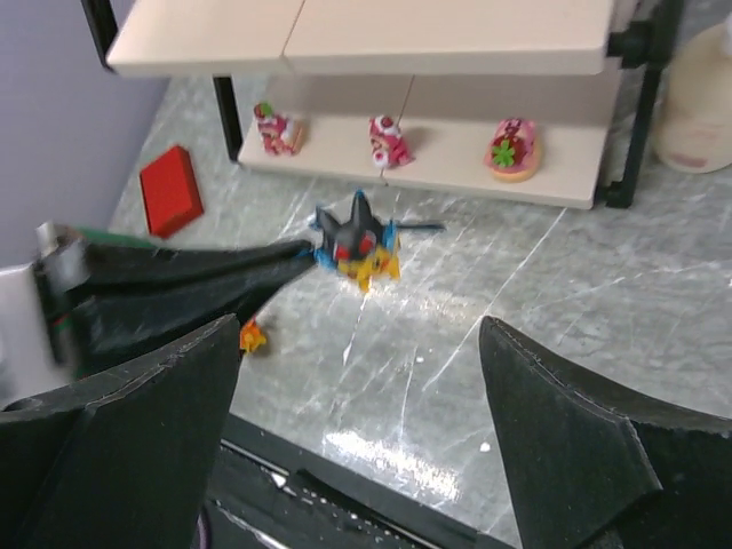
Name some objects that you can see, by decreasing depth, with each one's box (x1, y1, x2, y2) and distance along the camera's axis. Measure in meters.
- red box: [140, 145, 204, 239], 0.671 m
- orange toy figurine: [254, 102, 304, 156], 0.565 m
- pink toy figurine: [369, 116, 414, 168], 0.497 m
- orange toy figurine: [484, 118, 542, 183], 0.419 m
- beige round container: [652, 15, 732, 173], 0.365 m
- two-tier wooden shelf: [86, 0, 683, 209], 0.302 m

